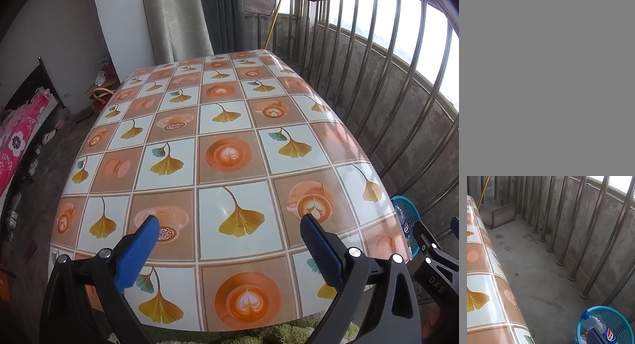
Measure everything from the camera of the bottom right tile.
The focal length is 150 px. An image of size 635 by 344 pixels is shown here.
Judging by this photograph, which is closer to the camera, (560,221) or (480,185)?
(560,221)

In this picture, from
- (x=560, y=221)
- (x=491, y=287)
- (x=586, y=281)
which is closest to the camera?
(x=491, y=287)

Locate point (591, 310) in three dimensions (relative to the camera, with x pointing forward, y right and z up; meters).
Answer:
(0.551, 0.159, -0.184)

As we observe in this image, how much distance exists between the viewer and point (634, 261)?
1.881 feet

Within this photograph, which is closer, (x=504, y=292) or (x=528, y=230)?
(x=504, y=292)

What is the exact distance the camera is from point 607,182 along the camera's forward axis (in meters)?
0.612

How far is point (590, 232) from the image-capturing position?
784mm

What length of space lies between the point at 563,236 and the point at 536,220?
1.169 feet

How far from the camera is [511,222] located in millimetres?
1488

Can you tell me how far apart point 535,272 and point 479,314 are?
80.0cm

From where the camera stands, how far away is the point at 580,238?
1033 millimetres

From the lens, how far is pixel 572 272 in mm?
974

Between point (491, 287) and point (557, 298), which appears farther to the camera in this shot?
point (557, 298)

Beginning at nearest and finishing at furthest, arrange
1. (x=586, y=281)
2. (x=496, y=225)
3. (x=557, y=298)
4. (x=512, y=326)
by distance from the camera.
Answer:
(x=512, y=326) → (x=557, y=298) → (x=586, y=281) → (x=496, y=225)

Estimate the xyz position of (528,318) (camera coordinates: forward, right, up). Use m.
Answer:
(0.703, -0.105, -0.285)

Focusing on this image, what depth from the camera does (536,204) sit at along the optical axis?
4.296ft

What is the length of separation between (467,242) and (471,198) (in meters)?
0.487

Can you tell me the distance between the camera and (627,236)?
28.55 inches

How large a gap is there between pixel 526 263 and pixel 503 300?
825 millimetres

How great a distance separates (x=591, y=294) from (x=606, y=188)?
624 millimetres

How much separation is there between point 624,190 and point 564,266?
654mm

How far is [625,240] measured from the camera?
73.7 cm

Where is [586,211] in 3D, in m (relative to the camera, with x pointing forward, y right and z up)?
(0.942, 0.238, 0.313)
